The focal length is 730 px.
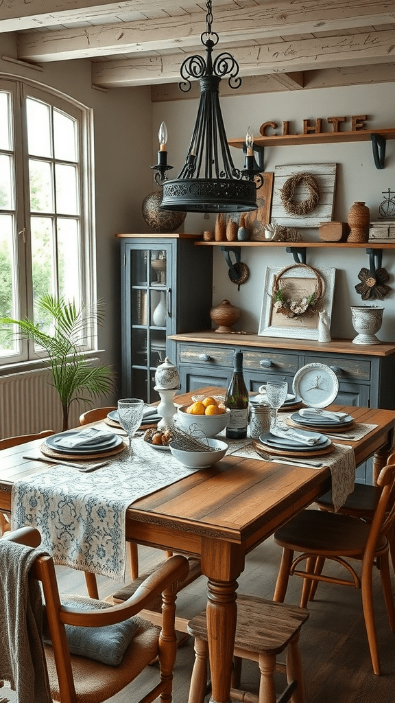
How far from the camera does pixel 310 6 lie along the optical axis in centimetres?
346

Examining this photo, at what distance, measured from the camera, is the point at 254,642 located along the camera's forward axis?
2.10 m

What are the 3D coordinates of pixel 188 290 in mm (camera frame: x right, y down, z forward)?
(-62, -442, 5266)

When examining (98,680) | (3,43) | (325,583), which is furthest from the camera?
(3,43)

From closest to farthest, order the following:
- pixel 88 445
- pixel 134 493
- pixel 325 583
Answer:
pixel 134 493 → pixel 88 445 → pixel 325 583

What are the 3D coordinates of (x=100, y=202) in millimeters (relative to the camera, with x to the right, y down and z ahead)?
(-698, -1068, 5266)

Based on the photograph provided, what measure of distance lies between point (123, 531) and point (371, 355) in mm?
2695

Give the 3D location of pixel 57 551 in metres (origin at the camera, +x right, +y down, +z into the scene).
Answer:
(-0.42, 0.59, 2.17)

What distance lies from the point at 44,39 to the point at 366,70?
2081mm

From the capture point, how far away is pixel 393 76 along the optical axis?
15.5ft

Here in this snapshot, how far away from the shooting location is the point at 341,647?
9.18ft

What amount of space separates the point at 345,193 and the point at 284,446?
2888 millimetres

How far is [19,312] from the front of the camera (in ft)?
15.1

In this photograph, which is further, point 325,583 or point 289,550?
point 325,583

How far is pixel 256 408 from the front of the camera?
279 centimetres

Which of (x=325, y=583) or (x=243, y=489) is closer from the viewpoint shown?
(x=243, y=489)

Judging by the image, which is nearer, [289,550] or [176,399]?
[289,550]

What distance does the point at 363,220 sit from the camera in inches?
187

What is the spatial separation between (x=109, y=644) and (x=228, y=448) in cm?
85

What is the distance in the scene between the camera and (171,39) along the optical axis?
388cm

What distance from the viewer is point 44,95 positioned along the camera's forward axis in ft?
15.5

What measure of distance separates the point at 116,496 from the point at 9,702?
2.75 ft

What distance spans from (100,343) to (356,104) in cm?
243
